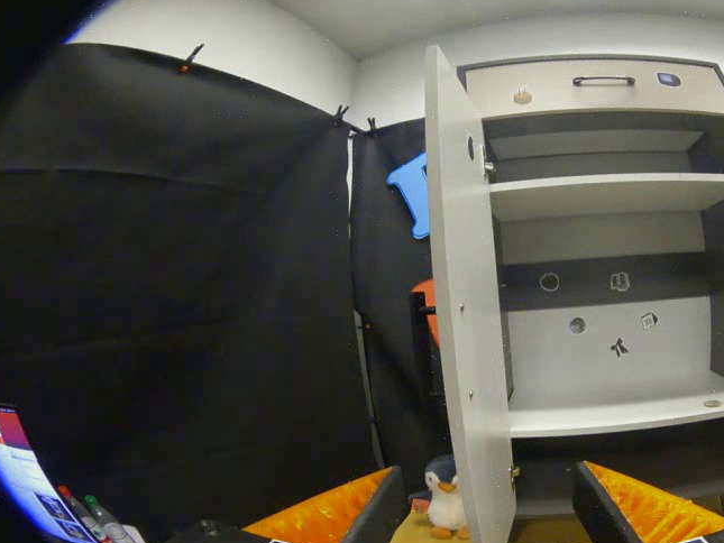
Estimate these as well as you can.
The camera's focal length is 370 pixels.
### Report the depth value at the spot at x=346, y=358. Use a full sentence.
The distance between the camera and the spot at x=346, y=358 comes out to 114.0 cm.

### Which is farther away in this picture, the spot at x=522, y=493 or the spot at x=254, y=433? Use a full sentence.
Of the pair the spot at x=522, y=493 and the spot at x=254, y=433, the one farther out is the spot at x=254, y=433.

### Q: distance between the spot at x=483, y=185 and the spot at x=533, y=57? Use a full sentence.
The distance separating the spot at x=483, y=185 and the spot at x=533, y=57 is roughly 36.9 cm.

